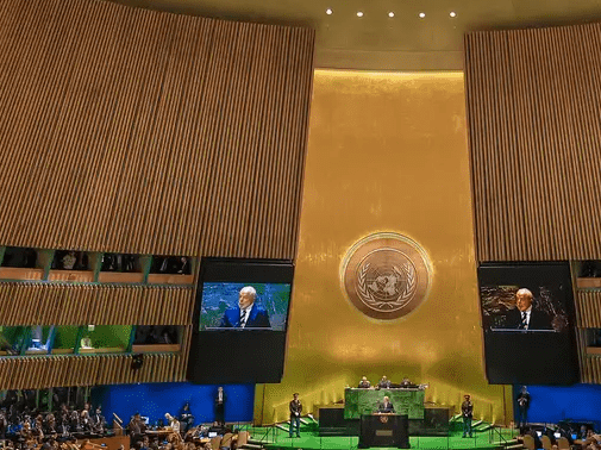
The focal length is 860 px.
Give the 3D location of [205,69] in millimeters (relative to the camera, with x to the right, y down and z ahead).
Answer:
(-2161, -3548, 19566)

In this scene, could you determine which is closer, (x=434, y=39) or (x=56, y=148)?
(x=56, y=148)

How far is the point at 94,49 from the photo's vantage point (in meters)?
18.3

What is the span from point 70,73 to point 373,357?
11.4 metres

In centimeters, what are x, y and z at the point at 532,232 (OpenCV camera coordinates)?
(547, 18, 1989)

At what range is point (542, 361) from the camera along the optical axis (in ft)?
64.0

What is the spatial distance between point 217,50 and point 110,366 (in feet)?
24.5

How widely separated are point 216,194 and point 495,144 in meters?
6.76

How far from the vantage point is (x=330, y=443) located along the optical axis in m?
21.3

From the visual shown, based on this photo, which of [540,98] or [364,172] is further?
[364,172]

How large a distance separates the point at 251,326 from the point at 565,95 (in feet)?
29.7

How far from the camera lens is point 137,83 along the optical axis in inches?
743

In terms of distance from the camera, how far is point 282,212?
20.3 m

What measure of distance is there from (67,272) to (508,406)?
12.3 metres

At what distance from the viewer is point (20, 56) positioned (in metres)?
17.1

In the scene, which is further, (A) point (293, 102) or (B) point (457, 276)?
(B) point (457, 276)

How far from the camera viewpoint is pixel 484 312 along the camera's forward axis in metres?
19.9

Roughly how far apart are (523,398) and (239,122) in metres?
10.4

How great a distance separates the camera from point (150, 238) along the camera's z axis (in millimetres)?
19295

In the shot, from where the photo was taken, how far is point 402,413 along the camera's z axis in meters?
21.5

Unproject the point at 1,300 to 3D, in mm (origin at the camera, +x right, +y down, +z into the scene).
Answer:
(-5936, 1491, 17622)
